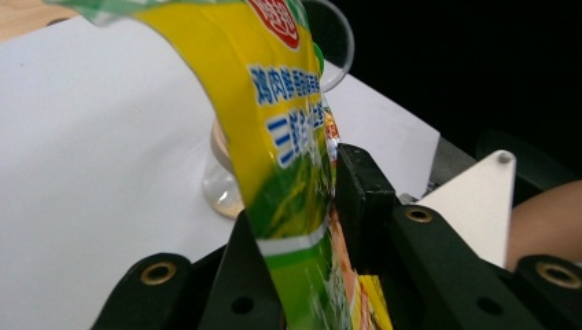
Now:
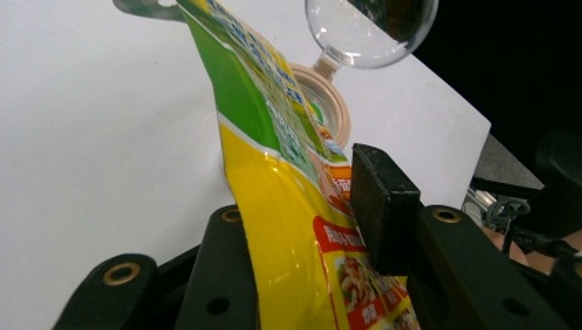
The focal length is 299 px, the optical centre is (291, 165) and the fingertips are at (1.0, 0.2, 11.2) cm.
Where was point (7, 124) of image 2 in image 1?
[13, 174]
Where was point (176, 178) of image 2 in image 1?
[165, 205]
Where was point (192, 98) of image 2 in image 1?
[174, 138]
